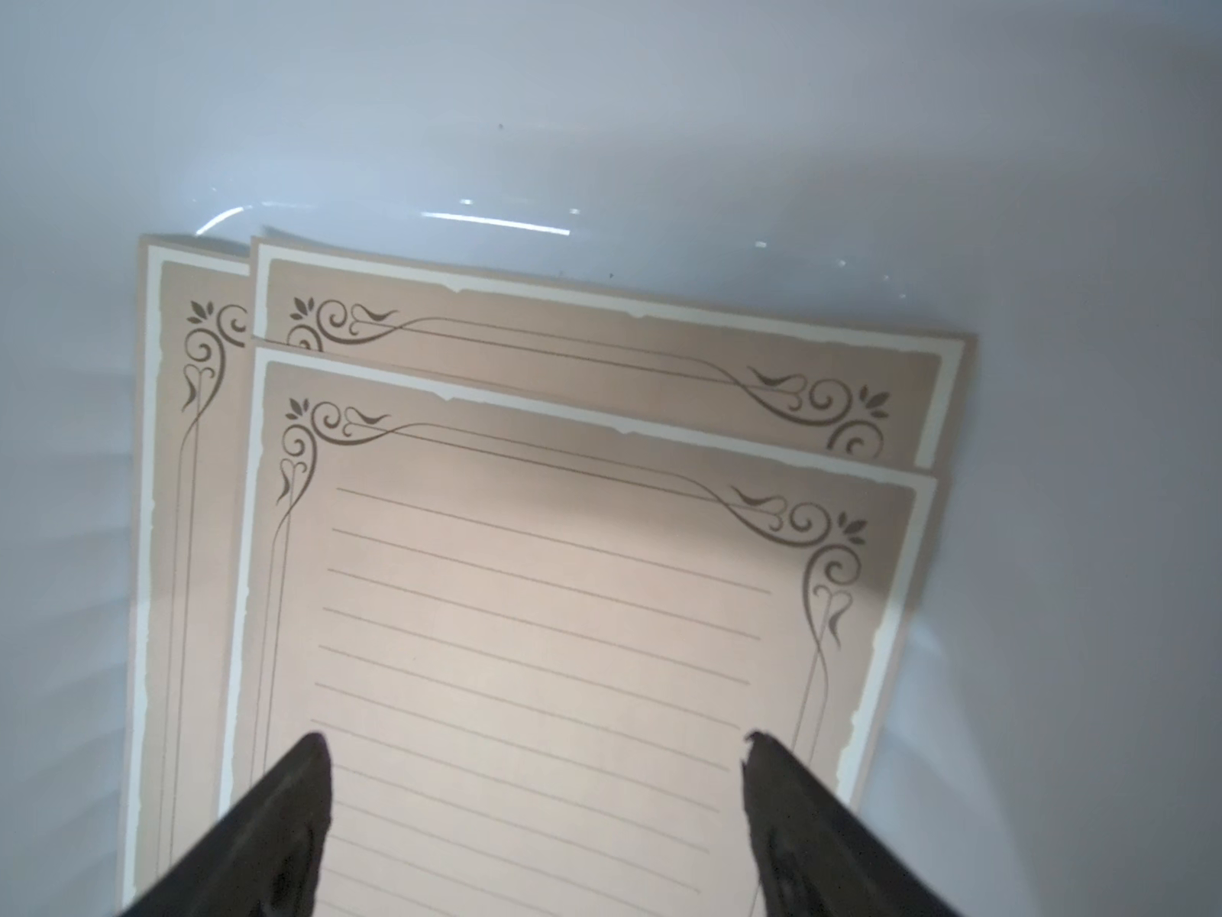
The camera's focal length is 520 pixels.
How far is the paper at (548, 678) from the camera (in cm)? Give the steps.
True span ≈ 19.0 cm
Edge pixels: (234, 616), (869, 742)
Apparent span = √((869 - 234)² + (742 - 616)²) = 647 px
Distance = focal length · true span / apparent span = 520 · 19.0 / 647 = 15.3 cm
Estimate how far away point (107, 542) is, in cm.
17.8
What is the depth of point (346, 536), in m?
0.16
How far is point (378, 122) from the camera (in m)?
0.14
